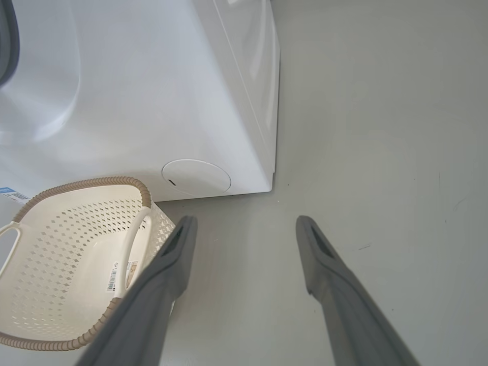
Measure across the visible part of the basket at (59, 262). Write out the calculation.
Real size ≈ 25.8 cm
Endpoints: (1, 342), (123, 177)
Size in the image = sqrt((123 - 1)^2 + (342 - 177)^2) = 205 px
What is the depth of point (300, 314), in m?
0.318
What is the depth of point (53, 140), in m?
0.333
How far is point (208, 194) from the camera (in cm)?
43.9
